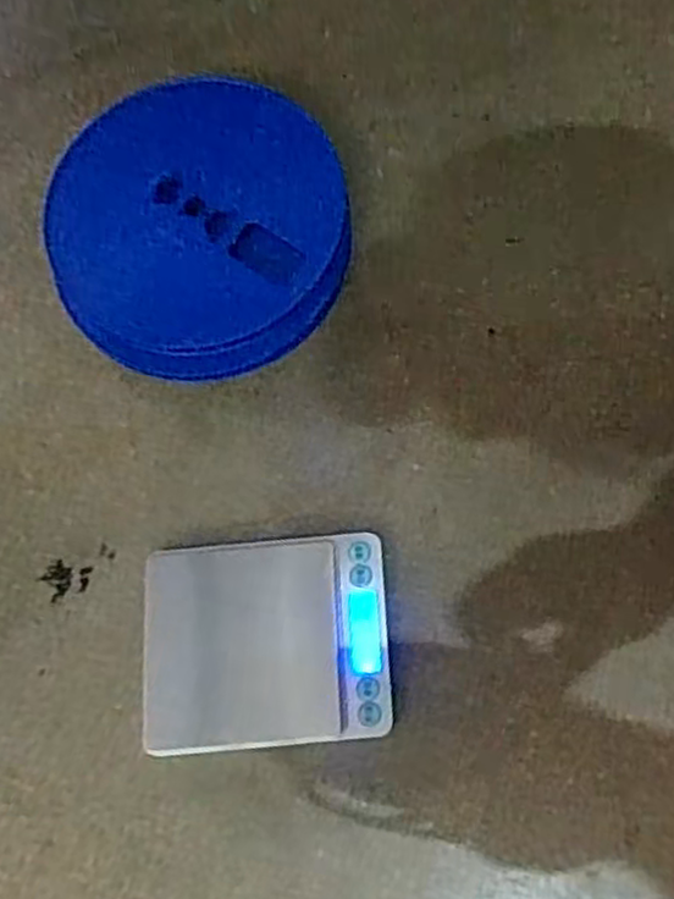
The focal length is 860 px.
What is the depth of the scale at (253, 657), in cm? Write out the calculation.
Opposite edges: (142, 645), (388, 645)
Actual span ≈ 12.7 cm
Span in the image = 388 − 142 = 246 px
Distance from the camera = focal length × actual span ÷ span in the image = 860 × 12.7 ÷ 246 = 44.4 cm
